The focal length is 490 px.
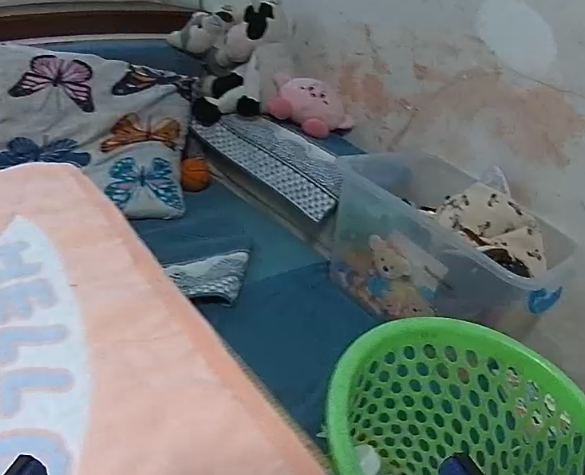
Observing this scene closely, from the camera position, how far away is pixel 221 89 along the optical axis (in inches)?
52.08

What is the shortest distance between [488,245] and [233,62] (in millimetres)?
880

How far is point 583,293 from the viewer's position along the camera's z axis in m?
0.856

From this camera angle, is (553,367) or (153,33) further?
(153,33)

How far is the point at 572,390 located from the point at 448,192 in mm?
717

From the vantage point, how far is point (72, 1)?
5.408 ft

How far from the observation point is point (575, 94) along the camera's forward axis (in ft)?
2.667

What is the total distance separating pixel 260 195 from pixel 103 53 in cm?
58.4

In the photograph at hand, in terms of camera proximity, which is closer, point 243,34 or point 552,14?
point 552,14

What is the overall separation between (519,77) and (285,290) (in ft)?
2.150

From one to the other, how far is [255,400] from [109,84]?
1.063 m

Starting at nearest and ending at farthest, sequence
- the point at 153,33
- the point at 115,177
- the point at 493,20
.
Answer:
the point at 493,20 → the point at 115,177 → the point at 153,33

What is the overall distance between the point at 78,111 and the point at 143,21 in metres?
0.627

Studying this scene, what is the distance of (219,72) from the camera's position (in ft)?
4.492

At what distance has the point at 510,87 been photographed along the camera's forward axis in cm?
91.9

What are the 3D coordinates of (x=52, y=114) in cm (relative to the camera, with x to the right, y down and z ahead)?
(-55.4, -31.3, 104.6)

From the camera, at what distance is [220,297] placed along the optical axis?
87.4 centimetres

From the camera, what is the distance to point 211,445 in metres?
0.264

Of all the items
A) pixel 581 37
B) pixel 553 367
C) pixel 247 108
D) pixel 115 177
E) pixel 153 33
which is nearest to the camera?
pixel 553 367

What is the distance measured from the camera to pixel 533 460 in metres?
0.403

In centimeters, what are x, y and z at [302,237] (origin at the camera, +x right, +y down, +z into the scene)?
(2.2, -0.1, 114.8)

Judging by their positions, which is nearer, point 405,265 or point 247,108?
point 405,265

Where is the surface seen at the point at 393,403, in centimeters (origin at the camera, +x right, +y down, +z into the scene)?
(9.9, 15.5, 44.3)
